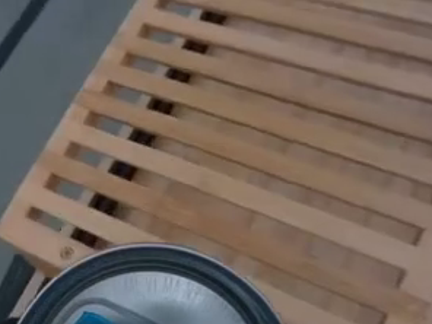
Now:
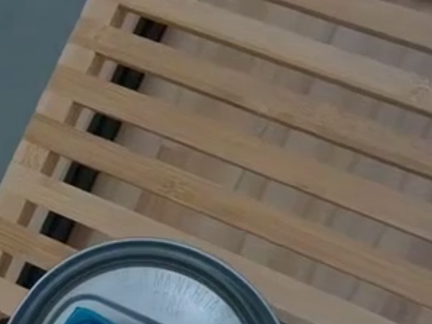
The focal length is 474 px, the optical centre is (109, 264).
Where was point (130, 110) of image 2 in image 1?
[144, 88]
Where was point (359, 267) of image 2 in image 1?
[301, 182]
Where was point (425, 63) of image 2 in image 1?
[350, 55]
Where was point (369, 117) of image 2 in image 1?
[311, 90]
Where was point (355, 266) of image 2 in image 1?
[298, 181]
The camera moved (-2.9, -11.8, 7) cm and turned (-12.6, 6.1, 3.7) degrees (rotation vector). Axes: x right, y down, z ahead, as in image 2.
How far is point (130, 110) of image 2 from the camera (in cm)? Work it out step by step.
Match in image 1: (144, 88)
Lens distortion: small
With the camera's turn undone = (144, 88) rotated by (12.6, -6.1, -3.7) degrees = (78, -44)
Shift in y = -44 - 110 = -154 px
Pixels from centre = -44 - 264 = -308 px
Depth = (focal length * move down - pixels from centre * move ahead) / shift = (474 * (-11.8) - (-308) * 7) / (-154) = (-5593.2 - (-2156)) / (-154) = -3437.2 / (-154) = 22.3 cm
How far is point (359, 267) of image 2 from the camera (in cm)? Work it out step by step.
Match in image 1: (301, 182)
Lens distortion: small
With the camera's turn undone = (301, 182) rotated by (12.6, -6.1, -3.7) degrees = (246, 62)
Shift in y = 62 - 267 = -205 px
Pixels from centre = 62 - 264 = -202 px
Depth = (focal length * move down - pixels from centre * move ahead) / shift = (474 * (-11.8) - (-202) * 7) / (-205) = (-5593.2 - (-1414)) / (-205) = -4179.2 / (-205) = 20.4 cm
